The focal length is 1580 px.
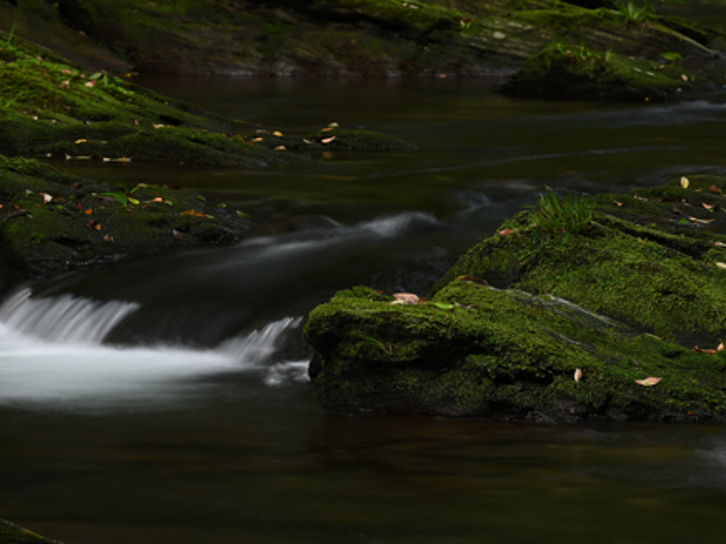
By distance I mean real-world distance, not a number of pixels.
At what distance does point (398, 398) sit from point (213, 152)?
17.7 ft

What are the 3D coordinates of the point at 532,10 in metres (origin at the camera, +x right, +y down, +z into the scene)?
(1.98, -3.08, 18.47)

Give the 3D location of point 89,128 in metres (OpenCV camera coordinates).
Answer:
(-1.99, -1.05, 11.86)

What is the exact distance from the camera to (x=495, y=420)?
647 centimetres

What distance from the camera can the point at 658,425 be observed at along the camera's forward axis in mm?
6364

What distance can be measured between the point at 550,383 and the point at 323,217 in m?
3.80

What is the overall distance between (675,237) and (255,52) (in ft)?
34.5

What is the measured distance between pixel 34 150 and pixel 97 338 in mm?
3632

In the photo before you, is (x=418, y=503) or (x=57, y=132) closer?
(x=418, y=503)

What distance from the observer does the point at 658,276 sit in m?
7.39

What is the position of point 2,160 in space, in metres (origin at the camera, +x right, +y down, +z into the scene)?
(-2.21, -0.69, 10.09)

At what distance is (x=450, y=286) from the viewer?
7156 millimetres

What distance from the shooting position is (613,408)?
6450mm

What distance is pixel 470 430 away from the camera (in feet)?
20.9

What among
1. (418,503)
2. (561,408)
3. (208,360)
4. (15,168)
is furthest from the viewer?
(15,168)

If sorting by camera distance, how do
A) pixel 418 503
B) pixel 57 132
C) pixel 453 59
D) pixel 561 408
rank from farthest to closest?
pixel 453 59, pixel 57 132, pixel 561 408, pixel 418 503

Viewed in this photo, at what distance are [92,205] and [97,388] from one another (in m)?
2.52

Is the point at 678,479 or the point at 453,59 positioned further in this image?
the point at 453,59

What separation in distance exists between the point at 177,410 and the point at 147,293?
71.0 inches

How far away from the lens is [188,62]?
57.8 feet

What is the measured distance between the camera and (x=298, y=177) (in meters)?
11.3

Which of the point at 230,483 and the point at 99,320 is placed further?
the point at 99,320

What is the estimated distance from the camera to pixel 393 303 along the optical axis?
6.85m
